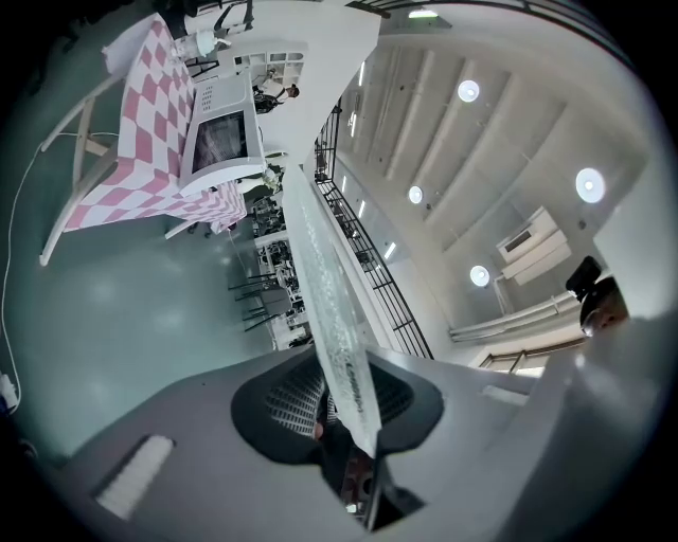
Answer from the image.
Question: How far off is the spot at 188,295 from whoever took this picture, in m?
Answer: 1.19m

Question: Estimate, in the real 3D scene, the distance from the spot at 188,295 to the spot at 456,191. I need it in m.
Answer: 6.16m

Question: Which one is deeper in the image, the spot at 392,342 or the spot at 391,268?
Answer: the spot at 391,268

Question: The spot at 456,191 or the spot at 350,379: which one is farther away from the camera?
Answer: the spot at 456,191

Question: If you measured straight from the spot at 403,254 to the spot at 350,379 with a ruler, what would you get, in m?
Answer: 5.50m

